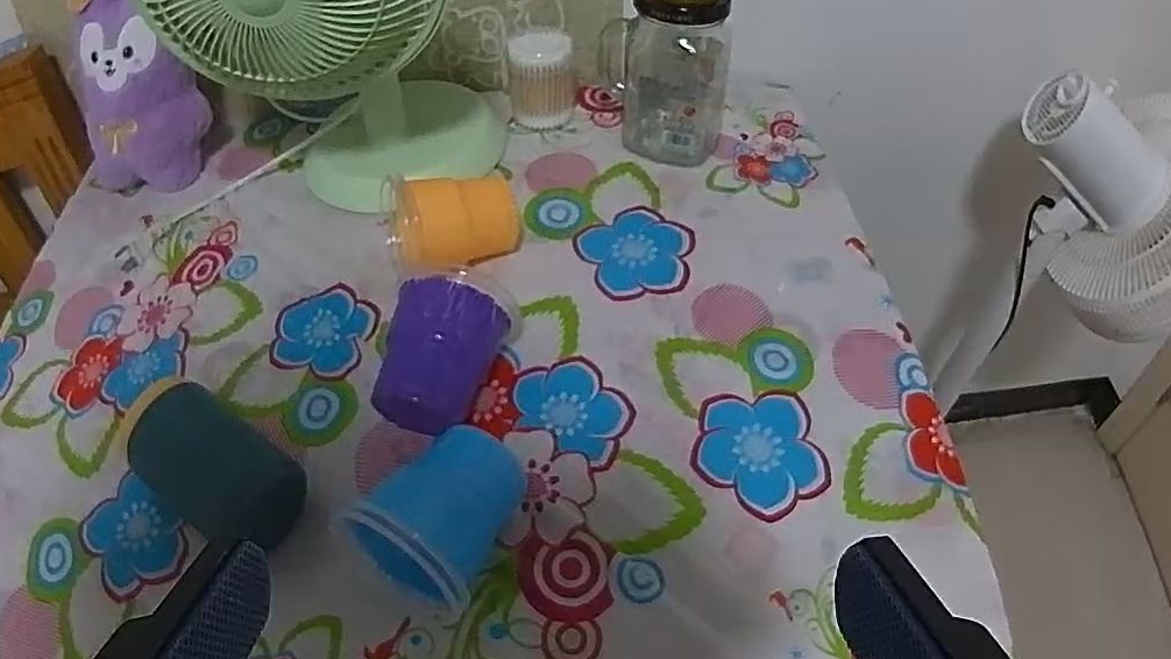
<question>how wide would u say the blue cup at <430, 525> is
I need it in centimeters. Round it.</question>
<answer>6 cm</answer>
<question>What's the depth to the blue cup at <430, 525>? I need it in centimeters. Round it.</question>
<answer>31 cm</answer>
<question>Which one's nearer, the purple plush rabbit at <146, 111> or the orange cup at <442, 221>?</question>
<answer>the orange cup</answer>
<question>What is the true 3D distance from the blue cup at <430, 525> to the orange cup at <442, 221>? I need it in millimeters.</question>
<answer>211 mm</answer>
